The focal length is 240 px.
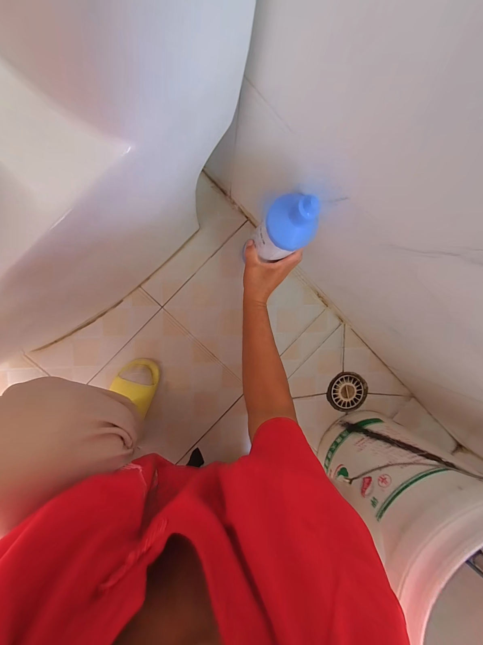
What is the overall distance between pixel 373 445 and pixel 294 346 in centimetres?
27.4

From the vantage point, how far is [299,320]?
632 millimetres

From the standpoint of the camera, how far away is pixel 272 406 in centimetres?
41.8

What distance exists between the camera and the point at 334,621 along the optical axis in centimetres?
16.4

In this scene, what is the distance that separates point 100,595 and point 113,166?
31.4 centimetres

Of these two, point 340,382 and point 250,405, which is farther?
point 340,382

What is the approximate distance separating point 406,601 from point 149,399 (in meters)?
0.546

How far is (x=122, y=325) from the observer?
593 mm

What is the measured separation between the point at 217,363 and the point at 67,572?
0.476 m

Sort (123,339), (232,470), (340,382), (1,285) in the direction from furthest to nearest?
(340,382) > (123,339) > (232,470) > (1,285)

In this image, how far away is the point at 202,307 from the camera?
24.02 inches

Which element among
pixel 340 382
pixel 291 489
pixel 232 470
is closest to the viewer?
pixel 291 489

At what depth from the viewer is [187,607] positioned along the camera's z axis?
0.598ft

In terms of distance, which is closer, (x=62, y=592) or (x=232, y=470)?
(x=62, y=592)

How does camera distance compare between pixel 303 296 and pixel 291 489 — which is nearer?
pixel 291 489

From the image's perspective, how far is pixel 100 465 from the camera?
25.8 centimetres

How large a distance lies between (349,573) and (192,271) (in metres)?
0.559

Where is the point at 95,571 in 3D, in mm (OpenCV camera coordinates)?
(-106, 180, 177)

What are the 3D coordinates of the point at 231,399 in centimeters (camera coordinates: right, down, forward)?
(-2.7, 20.2, 64.4)

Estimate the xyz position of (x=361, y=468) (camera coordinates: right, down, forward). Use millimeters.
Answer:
(249, 305, 509)

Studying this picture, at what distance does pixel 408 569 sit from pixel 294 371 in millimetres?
377

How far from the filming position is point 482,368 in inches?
16.94

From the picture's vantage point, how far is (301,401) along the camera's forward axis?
648 millimetres
